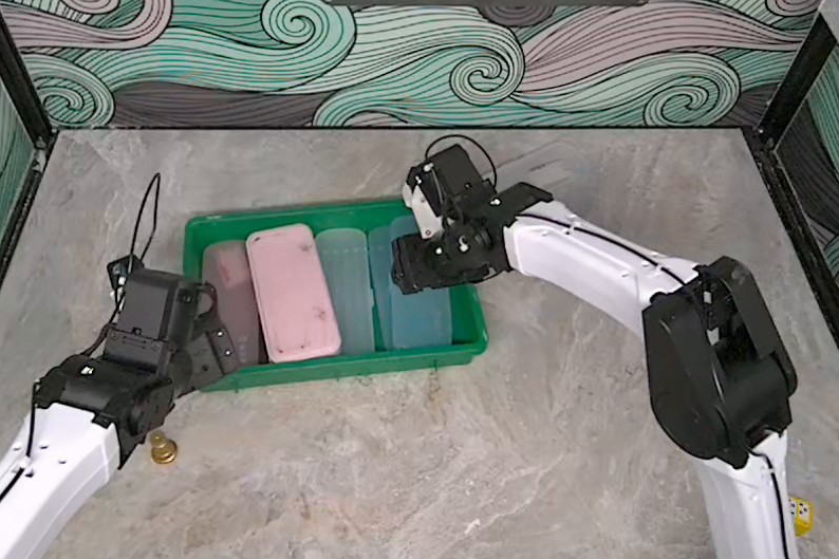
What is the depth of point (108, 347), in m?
0.634
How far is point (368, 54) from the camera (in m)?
1.175
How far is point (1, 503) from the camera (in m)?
0.482
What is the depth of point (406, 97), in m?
1.227
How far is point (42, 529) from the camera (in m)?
0.492
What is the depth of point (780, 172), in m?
1.246
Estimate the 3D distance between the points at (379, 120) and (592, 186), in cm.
35.4
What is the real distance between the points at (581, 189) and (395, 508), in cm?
54.8
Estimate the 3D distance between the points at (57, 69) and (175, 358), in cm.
66.9
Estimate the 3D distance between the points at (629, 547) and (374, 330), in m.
0.380
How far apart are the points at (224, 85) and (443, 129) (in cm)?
35.9
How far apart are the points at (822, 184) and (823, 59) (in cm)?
18.5
